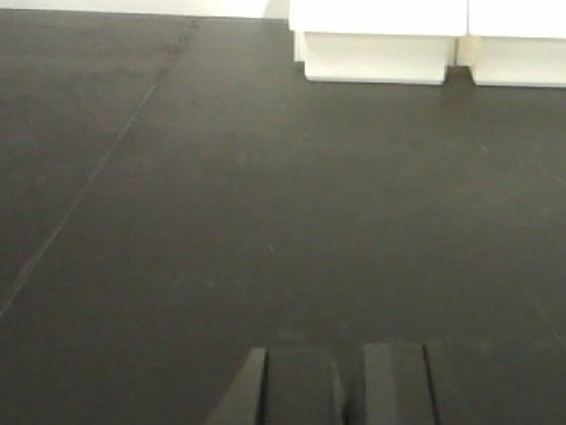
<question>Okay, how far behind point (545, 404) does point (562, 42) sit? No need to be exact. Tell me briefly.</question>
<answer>Close to 31 centimetres.</answer>
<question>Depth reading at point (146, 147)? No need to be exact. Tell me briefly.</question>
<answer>Estimated at 56 centimetres.</answer>
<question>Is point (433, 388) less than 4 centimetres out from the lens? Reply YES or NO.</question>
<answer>NO.</answer>
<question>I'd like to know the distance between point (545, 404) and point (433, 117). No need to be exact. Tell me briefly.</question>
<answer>About 32 centimetres.</answer>
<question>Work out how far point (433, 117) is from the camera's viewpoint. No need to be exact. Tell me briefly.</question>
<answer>Roughly 61 centimetres from the viewpoint.</answer>
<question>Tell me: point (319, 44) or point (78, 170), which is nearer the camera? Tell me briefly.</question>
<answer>Should be point (78, 170).</answer>
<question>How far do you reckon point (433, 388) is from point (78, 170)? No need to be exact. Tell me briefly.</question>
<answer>46 centimetres</answer>
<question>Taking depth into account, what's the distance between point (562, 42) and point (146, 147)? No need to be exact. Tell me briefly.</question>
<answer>About 37 centimetres, straight-line.</answer>
